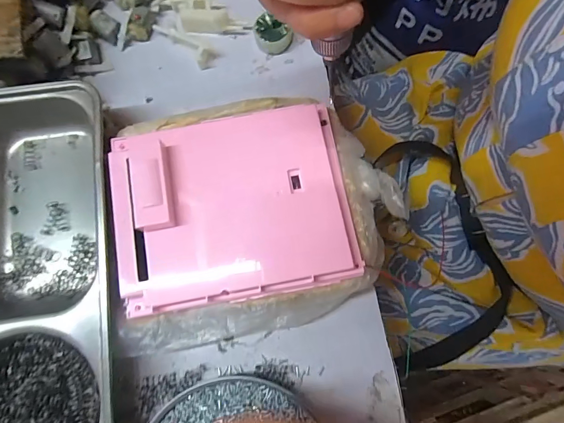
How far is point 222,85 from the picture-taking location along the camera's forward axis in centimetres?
32.0

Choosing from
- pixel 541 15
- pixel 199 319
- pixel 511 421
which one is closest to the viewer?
pixel 541 15

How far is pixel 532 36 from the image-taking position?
18.4 centimetres

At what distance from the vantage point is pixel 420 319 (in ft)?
1.132

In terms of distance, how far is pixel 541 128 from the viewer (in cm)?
18.6

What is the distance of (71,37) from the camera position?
301 mm

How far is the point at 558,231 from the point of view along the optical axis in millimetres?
192

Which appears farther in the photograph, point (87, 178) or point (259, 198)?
point (87, 178)

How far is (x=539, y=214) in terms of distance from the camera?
0.202 meters

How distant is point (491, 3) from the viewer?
565 millimetres

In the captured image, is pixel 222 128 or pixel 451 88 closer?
pixel 222 128

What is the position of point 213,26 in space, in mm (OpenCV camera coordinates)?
(-62, -168, 319)

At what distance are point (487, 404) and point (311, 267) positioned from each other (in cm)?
61.0

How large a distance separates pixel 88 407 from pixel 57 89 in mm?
223

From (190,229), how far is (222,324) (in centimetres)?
6.9

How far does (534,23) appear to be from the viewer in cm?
18.3

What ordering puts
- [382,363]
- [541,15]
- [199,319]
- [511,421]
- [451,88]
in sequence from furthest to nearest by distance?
1. [511,421]
2. [451,88]
3. [382,363]
4. [199,319]
5. [541,15]

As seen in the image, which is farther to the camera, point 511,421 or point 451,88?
point 511,421

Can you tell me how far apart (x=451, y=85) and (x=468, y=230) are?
15.3 centimetres

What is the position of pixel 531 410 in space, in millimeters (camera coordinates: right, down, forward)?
(381, 304, 537)

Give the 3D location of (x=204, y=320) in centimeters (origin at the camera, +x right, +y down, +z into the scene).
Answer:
(-5.3, 7.4, 24.0)

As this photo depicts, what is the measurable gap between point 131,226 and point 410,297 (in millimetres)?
263

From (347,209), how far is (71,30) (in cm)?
27.4
